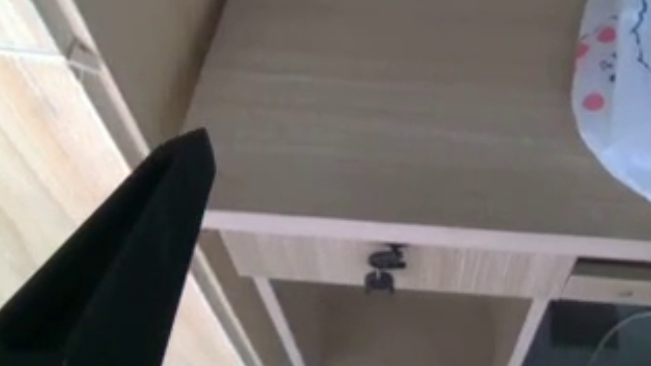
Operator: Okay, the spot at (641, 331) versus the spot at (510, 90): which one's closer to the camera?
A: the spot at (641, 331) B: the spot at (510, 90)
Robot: B
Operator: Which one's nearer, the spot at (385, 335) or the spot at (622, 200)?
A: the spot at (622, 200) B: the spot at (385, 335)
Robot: A
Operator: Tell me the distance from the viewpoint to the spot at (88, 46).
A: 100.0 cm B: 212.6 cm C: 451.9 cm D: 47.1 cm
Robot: D
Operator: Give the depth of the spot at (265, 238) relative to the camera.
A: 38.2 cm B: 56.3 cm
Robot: B
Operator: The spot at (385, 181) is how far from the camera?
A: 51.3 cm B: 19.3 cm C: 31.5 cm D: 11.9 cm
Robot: A
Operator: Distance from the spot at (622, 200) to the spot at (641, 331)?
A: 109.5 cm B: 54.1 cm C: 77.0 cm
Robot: C
